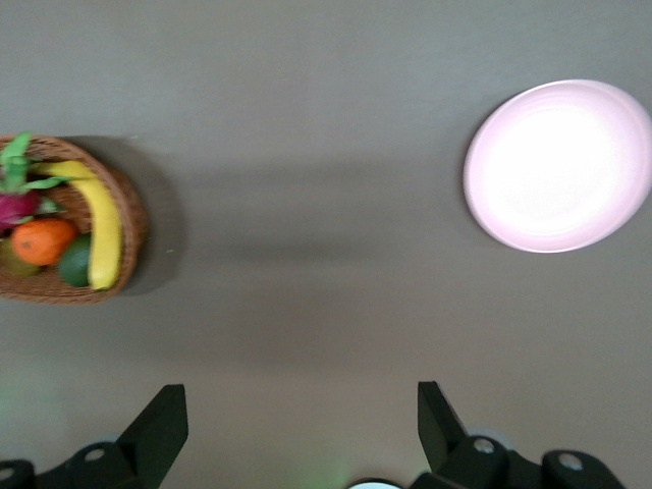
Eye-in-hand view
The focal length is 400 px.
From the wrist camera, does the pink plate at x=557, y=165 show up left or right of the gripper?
right
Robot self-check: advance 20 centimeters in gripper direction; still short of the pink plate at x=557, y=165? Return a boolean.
true
